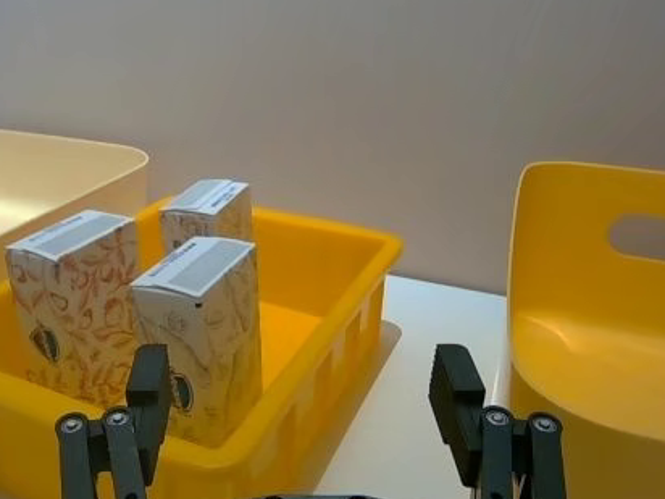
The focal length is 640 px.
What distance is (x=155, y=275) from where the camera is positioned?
27.2 cm

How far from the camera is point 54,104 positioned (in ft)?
1.899

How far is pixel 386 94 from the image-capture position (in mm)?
484

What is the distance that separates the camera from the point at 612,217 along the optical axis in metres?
0.439

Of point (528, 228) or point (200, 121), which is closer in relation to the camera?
point (528, 228)

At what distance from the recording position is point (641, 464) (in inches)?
7.32

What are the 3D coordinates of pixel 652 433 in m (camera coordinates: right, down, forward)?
(0.180, 0.104, 0.380)

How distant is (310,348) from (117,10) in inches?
15.05

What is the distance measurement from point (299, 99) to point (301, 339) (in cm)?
19.6

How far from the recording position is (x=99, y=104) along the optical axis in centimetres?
56.3

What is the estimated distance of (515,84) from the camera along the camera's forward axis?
0.457 metres

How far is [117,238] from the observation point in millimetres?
320

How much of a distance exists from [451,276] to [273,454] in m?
0.289

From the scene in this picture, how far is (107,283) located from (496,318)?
0.931 feet

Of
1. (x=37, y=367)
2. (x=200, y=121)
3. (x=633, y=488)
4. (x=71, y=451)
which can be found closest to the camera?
(x=71, y=451)

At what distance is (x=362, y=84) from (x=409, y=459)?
10.97 inches

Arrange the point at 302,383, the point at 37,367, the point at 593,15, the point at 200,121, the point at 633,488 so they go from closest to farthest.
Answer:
the point at 633,488
the point at 302,383
the point at 37,367
the point at 593,15
the point at 200,121

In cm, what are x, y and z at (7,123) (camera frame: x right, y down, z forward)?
(-32.8, -12.7, 60.5)

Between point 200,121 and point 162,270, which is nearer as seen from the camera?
point 162,270

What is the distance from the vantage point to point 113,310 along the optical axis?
327 millimetres

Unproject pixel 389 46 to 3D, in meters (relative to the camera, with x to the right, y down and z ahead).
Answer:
(0.041, -0.150, 0.470)

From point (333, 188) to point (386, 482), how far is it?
0.265m

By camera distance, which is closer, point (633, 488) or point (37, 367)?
point (633, 488)
